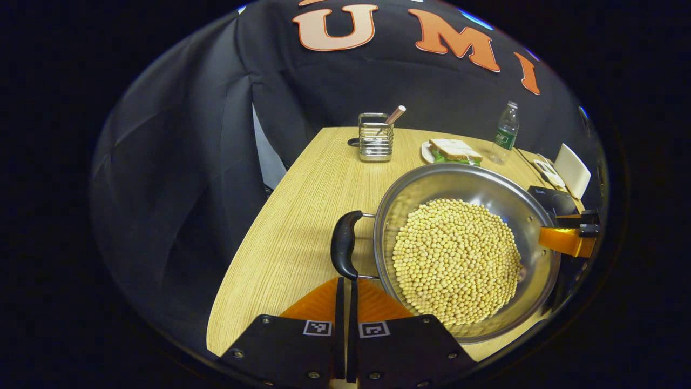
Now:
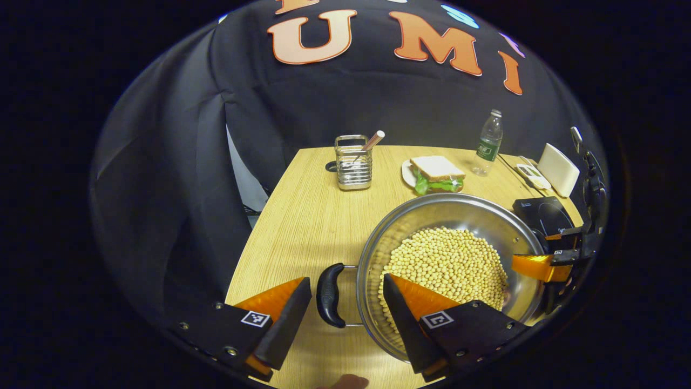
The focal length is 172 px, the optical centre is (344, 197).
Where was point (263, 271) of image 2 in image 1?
[278, 229]
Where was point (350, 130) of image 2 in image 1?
[372, 110]
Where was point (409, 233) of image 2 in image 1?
[426, 199]
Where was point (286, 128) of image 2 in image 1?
[311, 109]
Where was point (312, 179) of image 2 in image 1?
[334, 151]
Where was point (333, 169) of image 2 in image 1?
[355, 145]
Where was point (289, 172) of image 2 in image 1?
[312, 147]
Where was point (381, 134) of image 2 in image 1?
[402, 108]
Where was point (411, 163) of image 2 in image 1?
[430, 144]
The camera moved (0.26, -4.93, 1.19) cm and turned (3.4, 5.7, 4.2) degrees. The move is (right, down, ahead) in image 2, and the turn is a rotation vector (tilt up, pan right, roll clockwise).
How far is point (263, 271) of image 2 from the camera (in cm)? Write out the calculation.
Match in image 1: (278, 229)
Lens distortion: too large to triangulate
Depth by eye ≈ 21.5 cm
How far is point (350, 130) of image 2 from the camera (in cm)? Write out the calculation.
Match in image 1: (372, 110)
Lens distortion: too large to triangulate
Depth by eye ≈ 57.7 cm
